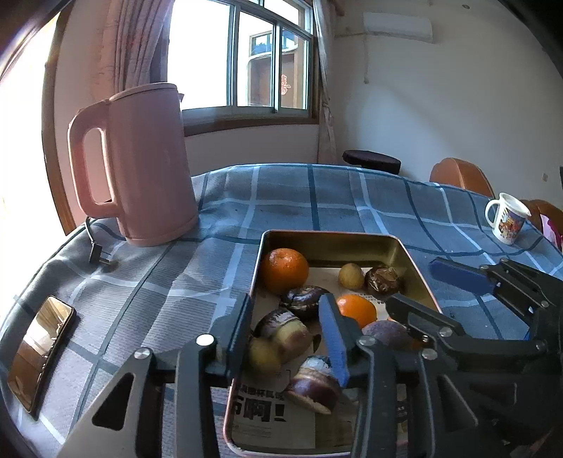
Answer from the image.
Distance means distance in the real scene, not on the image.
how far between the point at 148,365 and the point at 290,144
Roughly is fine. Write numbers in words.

two hundred two centimetres

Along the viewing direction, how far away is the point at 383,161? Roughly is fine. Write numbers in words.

one hundred eighty-two centimetres

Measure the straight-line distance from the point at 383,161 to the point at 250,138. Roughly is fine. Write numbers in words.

one hundred twenty-seven centimetres

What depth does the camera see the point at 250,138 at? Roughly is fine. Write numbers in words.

one hundred forty centimetres

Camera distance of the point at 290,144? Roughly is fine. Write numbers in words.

one hundred eighty-four centimetres

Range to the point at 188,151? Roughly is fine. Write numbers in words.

one hundred two centimetres

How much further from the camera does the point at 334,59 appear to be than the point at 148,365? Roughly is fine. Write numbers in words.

one hundred seventy-nine centimetres

